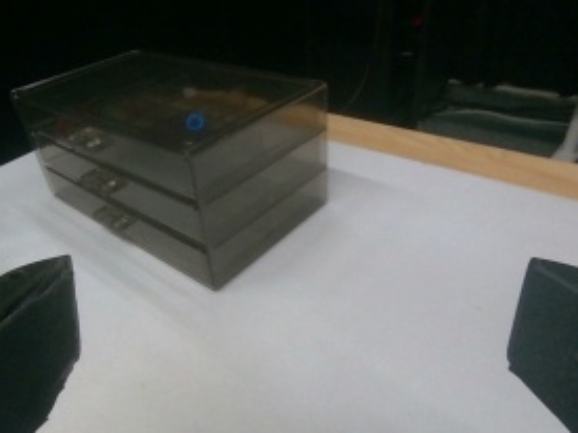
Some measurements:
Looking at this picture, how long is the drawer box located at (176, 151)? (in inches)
about 10.3 in
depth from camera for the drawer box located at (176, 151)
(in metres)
about 0.258 m
